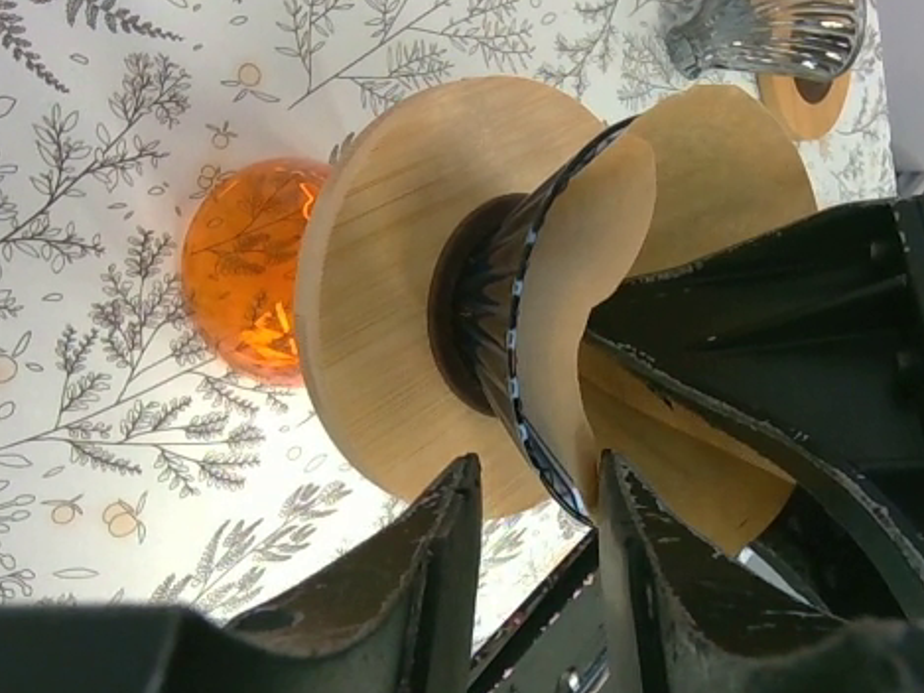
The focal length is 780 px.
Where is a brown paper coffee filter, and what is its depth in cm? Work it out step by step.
Pixel: (595, 229)
Opposite edges: (550, 445), (607, 149)
Span in pixels = √((607 - 550)² + (445 - 149)²) = 301 px
Actual span ≈ 5.7 cm
Distance = focal length × actual span / span in pixels = 780 × 5.7 / 301 = 14.8 cm
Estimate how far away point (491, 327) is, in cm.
15.8
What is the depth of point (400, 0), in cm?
32.9
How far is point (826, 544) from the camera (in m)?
0.195
